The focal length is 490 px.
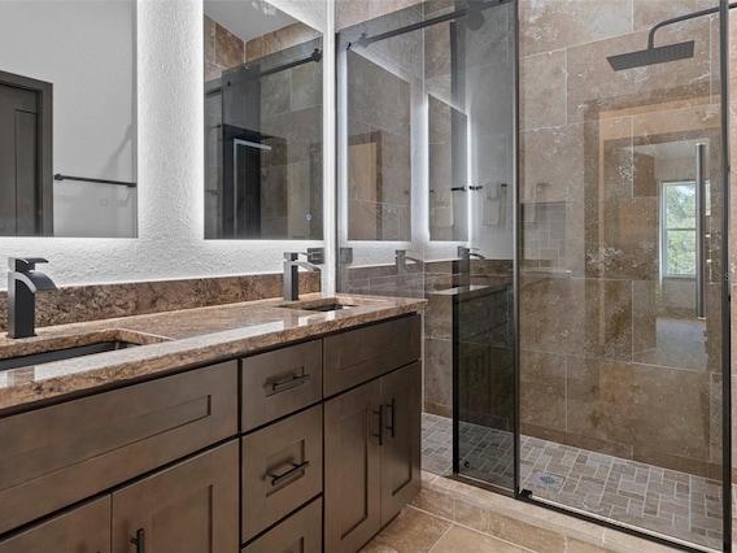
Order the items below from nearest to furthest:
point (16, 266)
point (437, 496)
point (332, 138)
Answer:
1. point (16, 266)
2. point (437, 496)
3. point (332, 138)

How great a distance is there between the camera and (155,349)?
1.08 m

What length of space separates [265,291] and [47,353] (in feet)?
3.21

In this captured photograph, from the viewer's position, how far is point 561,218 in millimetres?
2184

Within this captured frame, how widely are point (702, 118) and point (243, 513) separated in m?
2.03

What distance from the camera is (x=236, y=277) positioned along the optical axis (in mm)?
2021

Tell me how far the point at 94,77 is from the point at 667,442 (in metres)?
2.49

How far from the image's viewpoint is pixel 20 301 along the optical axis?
1.25 meters

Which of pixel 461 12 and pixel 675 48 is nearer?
pixel 675 48

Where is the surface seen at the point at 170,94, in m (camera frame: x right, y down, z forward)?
(-0.73, -0.67, 1.79)

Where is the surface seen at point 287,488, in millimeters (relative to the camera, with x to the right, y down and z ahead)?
(-232, 605, 1391)

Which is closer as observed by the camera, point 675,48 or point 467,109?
point 675,48

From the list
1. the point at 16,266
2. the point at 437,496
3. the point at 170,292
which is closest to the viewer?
the point at 16,266

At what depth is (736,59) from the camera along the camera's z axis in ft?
7.10

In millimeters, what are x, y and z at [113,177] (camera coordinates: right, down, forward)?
(-848, -330, 1606)

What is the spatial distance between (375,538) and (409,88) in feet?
7.10

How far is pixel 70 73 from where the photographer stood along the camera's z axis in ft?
4.90

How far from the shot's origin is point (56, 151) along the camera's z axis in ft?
4.79

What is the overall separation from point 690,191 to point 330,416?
5.09ft

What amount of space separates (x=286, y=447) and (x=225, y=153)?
3.98 feet

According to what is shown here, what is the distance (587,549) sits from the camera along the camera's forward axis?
1826 mm

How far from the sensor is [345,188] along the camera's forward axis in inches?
102

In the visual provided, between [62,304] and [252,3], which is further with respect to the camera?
[252,3]
